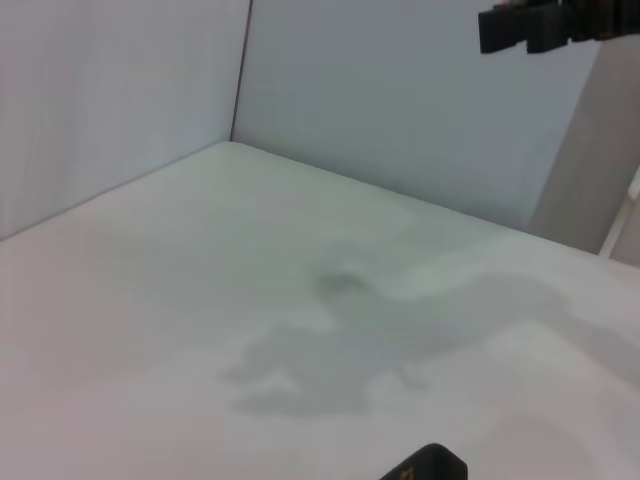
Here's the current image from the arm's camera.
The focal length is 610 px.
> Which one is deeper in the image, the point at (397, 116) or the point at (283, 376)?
point at (397, 116)
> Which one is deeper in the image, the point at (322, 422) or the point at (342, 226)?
point at (342, 226)
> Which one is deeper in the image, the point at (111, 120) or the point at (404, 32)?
point at (404, 32)
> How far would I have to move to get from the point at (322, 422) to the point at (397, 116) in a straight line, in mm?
465
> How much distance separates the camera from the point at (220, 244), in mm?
526
